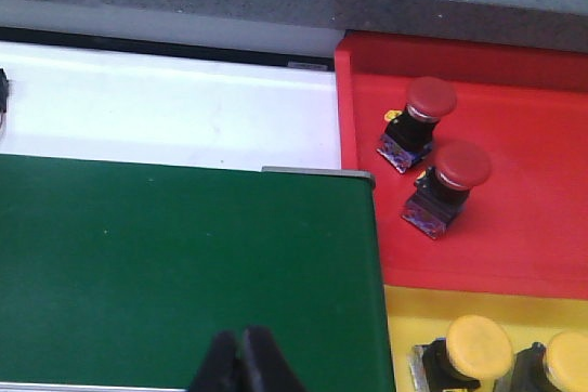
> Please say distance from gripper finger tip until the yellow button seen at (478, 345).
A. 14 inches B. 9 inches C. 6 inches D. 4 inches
B. 9 inches
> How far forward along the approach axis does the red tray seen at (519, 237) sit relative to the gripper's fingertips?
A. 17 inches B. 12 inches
B. 12 inches
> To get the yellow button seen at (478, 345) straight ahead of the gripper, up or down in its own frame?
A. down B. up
A. down
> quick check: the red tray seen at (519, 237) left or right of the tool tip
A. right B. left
A. right
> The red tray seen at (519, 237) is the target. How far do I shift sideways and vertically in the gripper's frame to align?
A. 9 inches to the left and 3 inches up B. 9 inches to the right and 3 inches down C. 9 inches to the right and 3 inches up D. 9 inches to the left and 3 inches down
B. 9 inches to the right and 3 inches down
